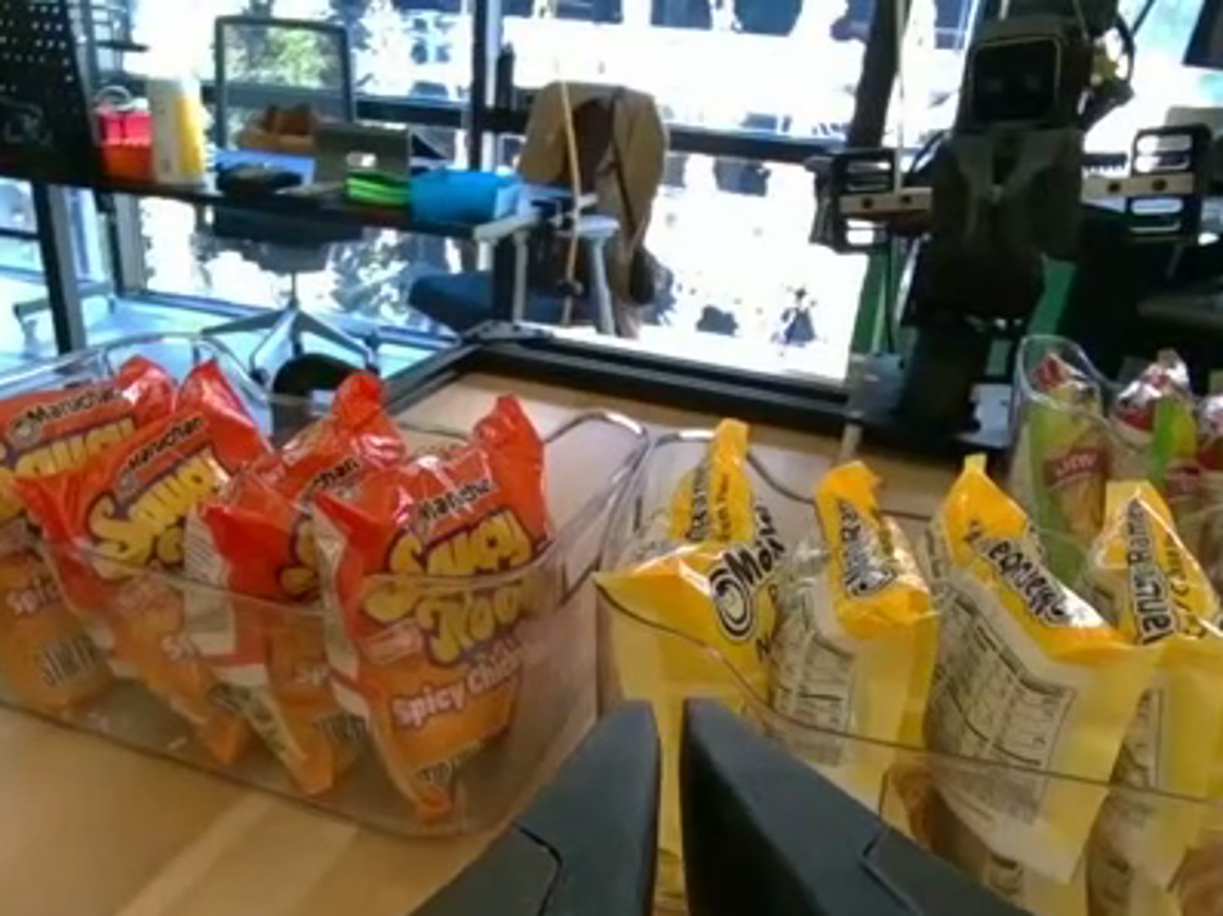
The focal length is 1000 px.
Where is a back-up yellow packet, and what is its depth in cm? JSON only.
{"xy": [1156, 597], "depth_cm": 29.9}
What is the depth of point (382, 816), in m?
0.341
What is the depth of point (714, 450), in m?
0.361
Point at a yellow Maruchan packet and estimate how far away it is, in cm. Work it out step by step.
Position in the image: (855, 610)
Edges: (776, 638), (932, 654)
Span in the image = √((932 - 776)² + (654 - 638)²) = 157 px
Physical span ≈ 4.4 cm
Depth = focal length · physical span / span in the image = 1000 · 4.4 / 157 = 28.0 cm
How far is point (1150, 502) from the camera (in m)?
0.353
